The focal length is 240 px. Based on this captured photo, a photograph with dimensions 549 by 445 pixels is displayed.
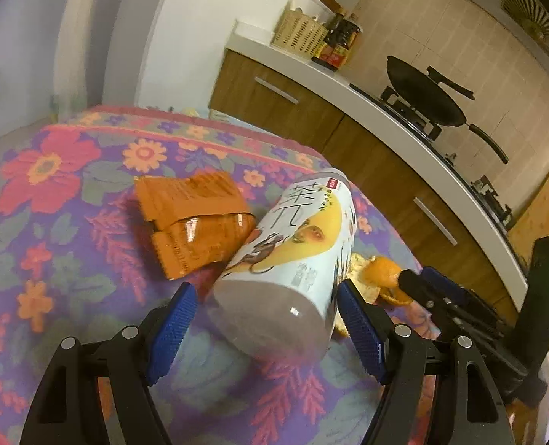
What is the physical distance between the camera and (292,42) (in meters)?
0.58

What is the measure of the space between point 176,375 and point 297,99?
0.56 metres

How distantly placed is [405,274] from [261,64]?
1.896 ft

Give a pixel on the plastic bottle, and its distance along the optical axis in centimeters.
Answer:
(291, 247), 11.5 centimeters

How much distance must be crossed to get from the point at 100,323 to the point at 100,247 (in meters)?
0.06

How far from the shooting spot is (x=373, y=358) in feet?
0.23

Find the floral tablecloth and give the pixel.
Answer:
(58, 209)

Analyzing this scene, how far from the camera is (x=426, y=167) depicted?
0.39 metres

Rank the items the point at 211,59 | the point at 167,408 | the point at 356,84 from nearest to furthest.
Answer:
the point at 167,408, the point at 211,59, the point at 356,84

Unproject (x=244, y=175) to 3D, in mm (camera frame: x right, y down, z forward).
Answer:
(-33, -51, 249)

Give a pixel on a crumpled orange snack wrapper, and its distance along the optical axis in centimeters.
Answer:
(192, 224), 13.6 centimeters

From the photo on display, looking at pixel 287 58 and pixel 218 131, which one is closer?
pixel 218 131

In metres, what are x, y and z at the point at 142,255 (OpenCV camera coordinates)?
(-0.094, 0.024, 0.147)

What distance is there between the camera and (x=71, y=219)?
0.13 meters

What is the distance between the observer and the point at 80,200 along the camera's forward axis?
14.7cm

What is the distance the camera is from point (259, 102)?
56.2cm

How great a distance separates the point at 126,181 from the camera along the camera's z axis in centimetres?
18.0

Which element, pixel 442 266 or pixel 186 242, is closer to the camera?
pixel 186 242

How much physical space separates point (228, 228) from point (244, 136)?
194 millimetres

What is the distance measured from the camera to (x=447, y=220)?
40.2 cm
